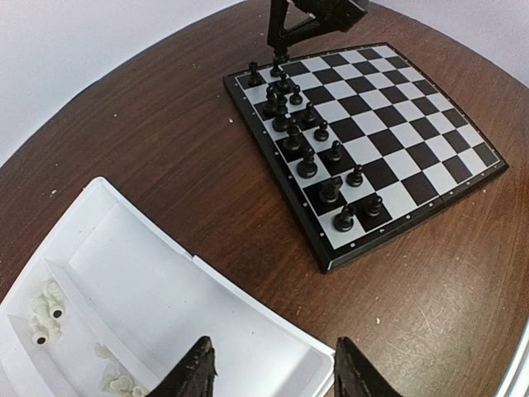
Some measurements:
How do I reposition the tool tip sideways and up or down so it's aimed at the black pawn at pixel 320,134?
right 4.7 centimetres, then up 4.0 centimetres
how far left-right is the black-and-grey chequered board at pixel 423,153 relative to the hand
right 16.4 centimetres
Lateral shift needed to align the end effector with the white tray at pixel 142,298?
left 11.8 centimetres
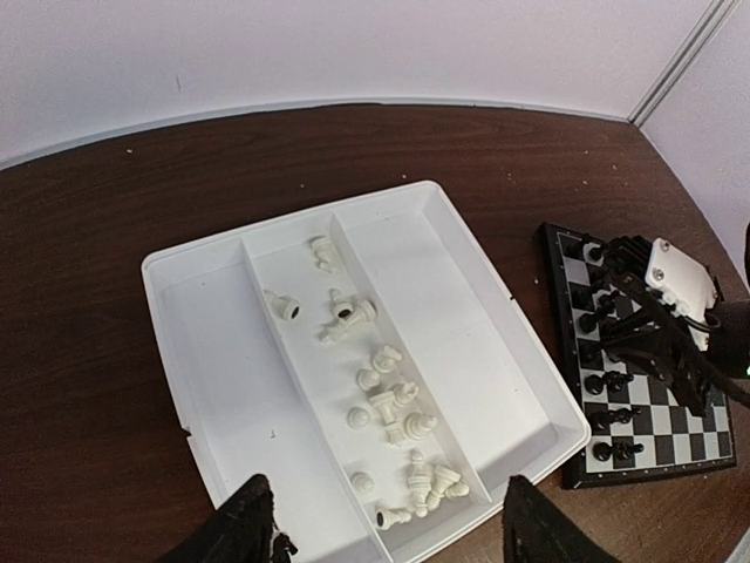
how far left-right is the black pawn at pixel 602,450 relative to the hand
right 18.7 centimetres
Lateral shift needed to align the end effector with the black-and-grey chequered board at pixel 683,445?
right 31.4 centimetres
